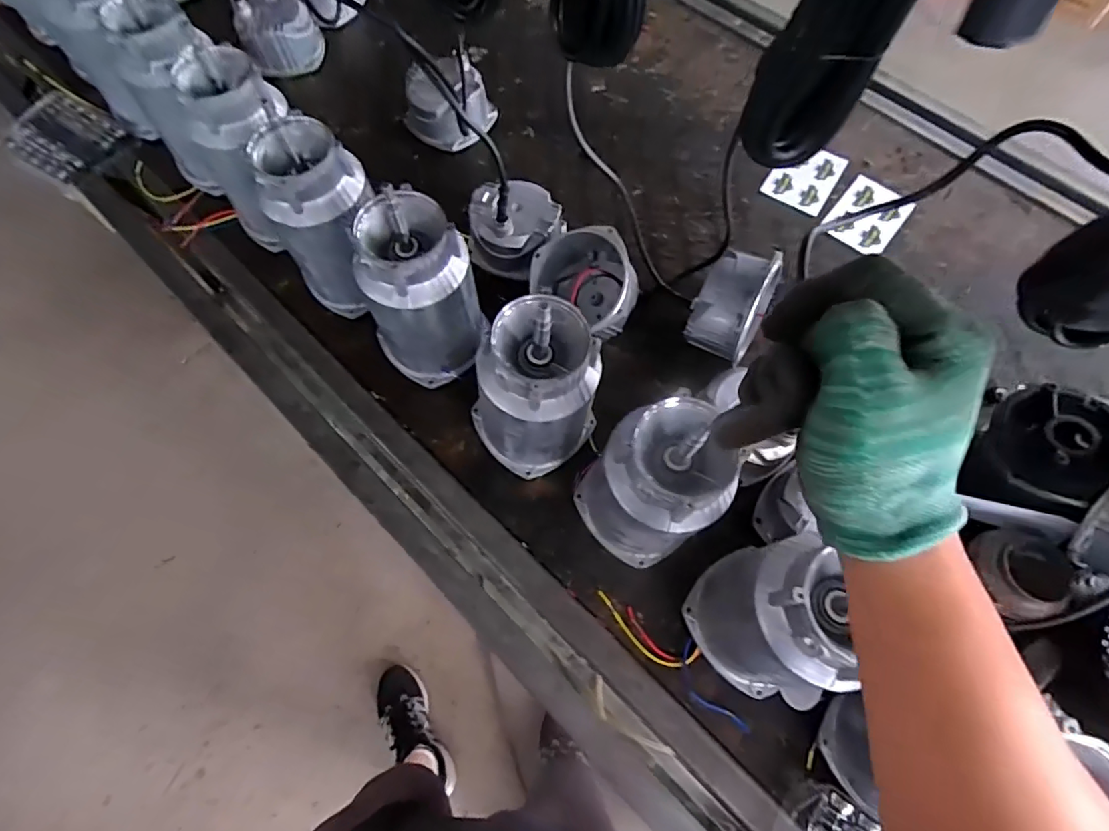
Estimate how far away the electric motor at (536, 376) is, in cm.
56.8
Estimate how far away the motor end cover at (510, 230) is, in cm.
74.1
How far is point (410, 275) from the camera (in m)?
0.553
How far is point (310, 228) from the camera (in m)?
0.591
